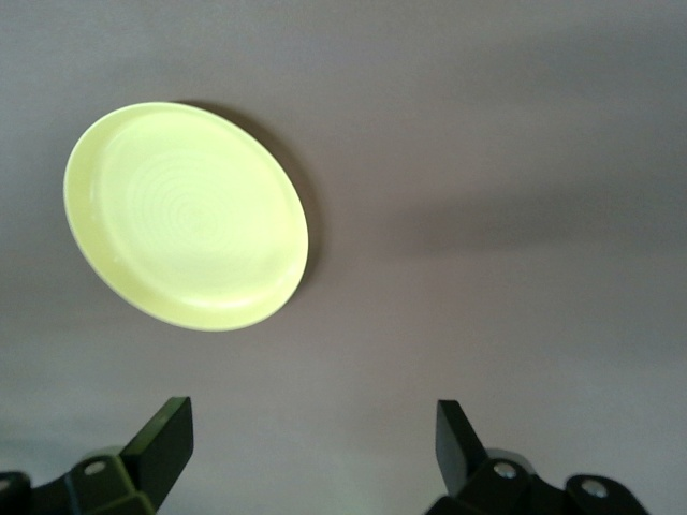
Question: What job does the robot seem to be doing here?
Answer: Possibly reaching to pick up a plate

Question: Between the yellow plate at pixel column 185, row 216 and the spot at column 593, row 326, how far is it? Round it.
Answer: Around 13 inches

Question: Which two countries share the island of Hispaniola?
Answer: Haiti and the Dominican Republic

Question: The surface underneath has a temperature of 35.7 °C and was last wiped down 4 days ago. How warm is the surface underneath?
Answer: The surface underneath is at 35.7 °C.

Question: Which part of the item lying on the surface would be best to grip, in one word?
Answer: Rim

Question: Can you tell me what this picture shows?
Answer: A pale yellow-green plate lies on a plain grey surface, with two black gripper fingers visible at the bottom edge.

